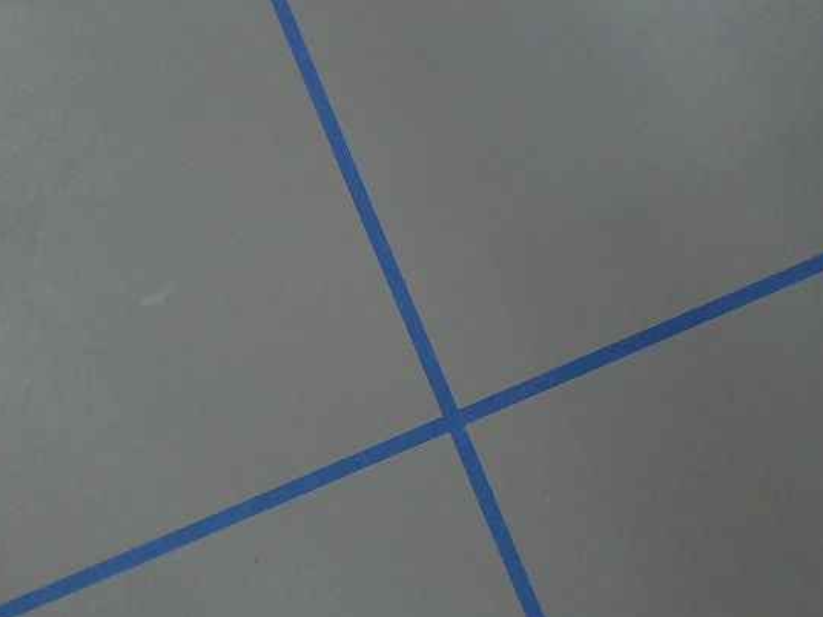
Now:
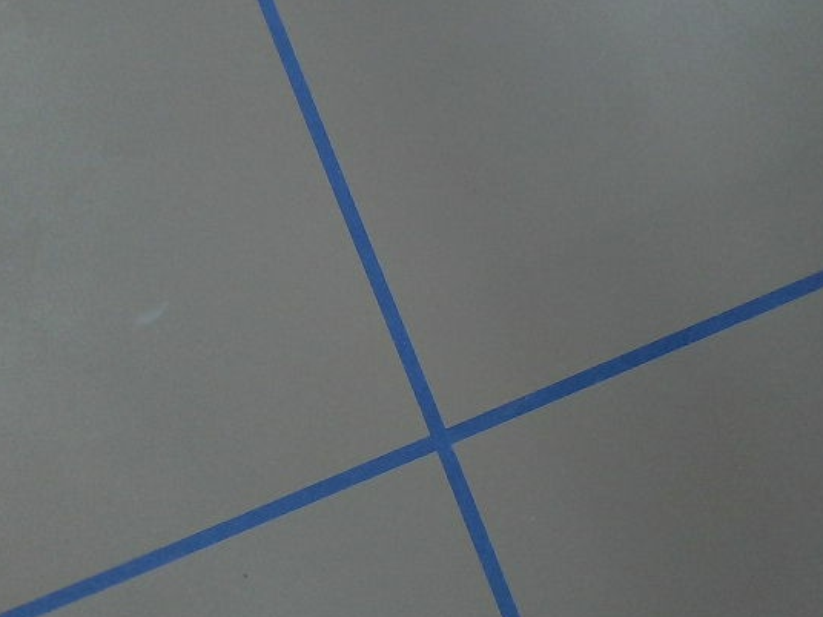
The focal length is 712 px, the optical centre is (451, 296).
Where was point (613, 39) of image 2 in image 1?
[625, 12]
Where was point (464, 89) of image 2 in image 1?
[474, 64]
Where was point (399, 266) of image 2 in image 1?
[410, 244]
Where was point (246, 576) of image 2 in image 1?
[256, 561]
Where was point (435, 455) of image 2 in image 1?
[448, 436]
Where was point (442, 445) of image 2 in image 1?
[455, 426]
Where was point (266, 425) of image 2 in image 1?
[275, 408]
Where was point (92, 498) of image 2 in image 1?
[98, 483]
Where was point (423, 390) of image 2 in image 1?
[435, 371]
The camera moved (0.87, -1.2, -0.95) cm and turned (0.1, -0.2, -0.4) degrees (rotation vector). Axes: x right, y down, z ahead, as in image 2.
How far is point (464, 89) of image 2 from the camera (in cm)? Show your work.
In image 1: (474, 64)
Lens distortion: small
Corrected for the turn = (474, 64) rotated by (-0.1, 0.2, 0.4) degrees = (478, 66)
Shift in y = 66 - 89 = -23 px
Pixels from centre = 66 - 296 = -230 px
Depth = (focal length · move down - pixels from centre · move ahead) / shift = (712 · (-1.2) - (-230) · (-0.95)) / (-23) = (-854.4 - 218.5) / (-23) = -1072.9 / (-23) = 46.6 cm
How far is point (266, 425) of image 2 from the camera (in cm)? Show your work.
In image 1: (275, 408)
Lens distortion: small
Corrected for the turn = (275, 408) rotated by (-0.1, 0.2, 0.4) degrees = (277, 408)
Shift in y = 408 - 425 = -17 px
Pixels from centre = 408 - 296 = 112 px
Depth = (focal length · move down - pixels from centre · move ahead) / shift = (712 · (-1.2) - 112 · (-0.95)) / (-17) = (-854.4 - (-106.4)) / (-17) = -748 / (-17) = 44.0 cm
